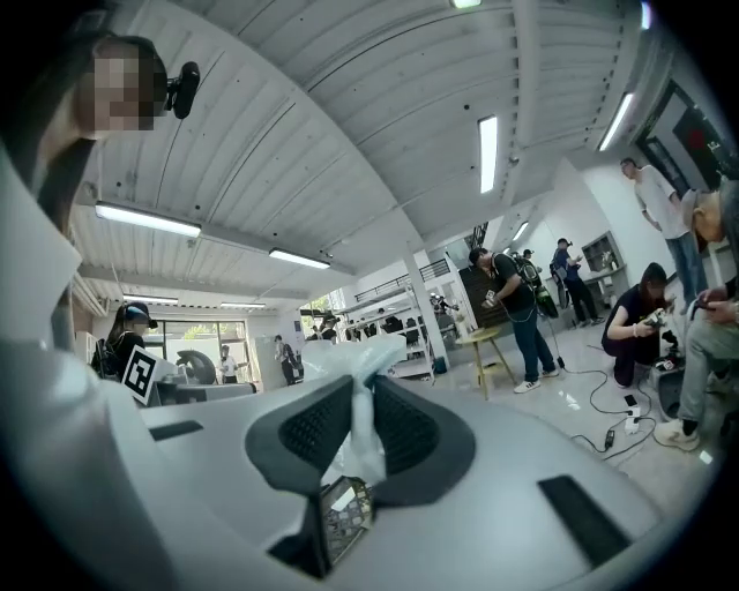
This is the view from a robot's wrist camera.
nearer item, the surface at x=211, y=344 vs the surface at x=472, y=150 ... The surface at x=472, y=150.
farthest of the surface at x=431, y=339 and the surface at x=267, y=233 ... The surface at x=431, y=339.
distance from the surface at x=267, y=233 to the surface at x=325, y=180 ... 1.25m.
